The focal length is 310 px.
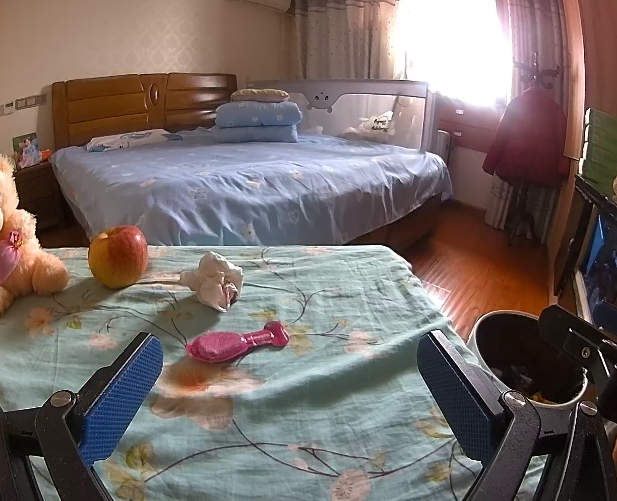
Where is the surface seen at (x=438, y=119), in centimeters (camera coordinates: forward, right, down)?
(180.1, 86.8, -85.6)

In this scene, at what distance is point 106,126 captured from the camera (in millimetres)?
1904

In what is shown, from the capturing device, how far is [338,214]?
923 mm

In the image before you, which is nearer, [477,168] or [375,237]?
[375,237]

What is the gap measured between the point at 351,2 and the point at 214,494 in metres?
3.450

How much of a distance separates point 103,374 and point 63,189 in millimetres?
1887

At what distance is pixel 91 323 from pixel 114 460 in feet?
0.656

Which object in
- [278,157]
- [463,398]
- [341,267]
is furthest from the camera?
[278,157]

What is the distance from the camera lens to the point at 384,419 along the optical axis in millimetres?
237

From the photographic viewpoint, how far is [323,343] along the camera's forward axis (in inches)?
12.87

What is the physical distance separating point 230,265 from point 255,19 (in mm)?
3407

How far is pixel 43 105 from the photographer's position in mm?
1487

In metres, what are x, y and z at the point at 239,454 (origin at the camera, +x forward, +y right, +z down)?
(0.198, -0.050, 0.157)

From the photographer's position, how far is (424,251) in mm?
1713

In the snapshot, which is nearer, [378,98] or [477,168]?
[378,98]

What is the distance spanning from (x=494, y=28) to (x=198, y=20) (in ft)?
8.745

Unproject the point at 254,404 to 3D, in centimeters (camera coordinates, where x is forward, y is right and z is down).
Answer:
(24.3, -4.4, 13.3)

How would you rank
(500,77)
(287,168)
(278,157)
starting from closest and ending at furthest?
(287,168)
(278,157)
(500,77)

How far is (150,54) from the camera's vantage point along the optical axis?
2.022 meters

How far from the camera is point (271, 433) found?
0.219 metres

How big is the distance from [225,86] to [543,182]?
2.857m

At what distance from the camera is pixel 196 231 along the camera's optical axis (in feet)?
1.896

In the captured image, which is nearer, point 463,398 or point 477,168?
point 463,398
